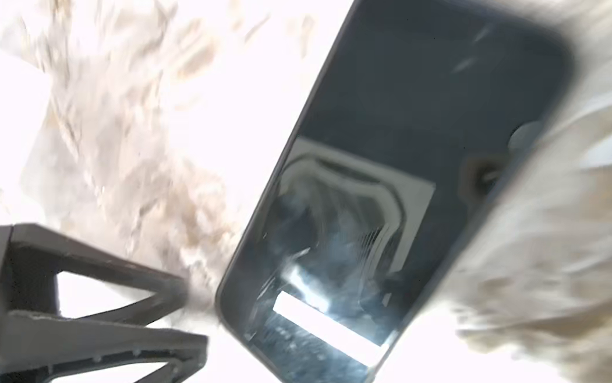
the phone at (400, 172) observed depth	15.2 cm
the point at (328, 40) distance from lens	16.4 cm
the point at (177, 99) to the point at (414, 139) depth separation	4.4 cm
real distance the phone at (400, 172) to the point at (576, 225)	5.5 cm
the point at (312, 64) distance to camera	16.6 cm
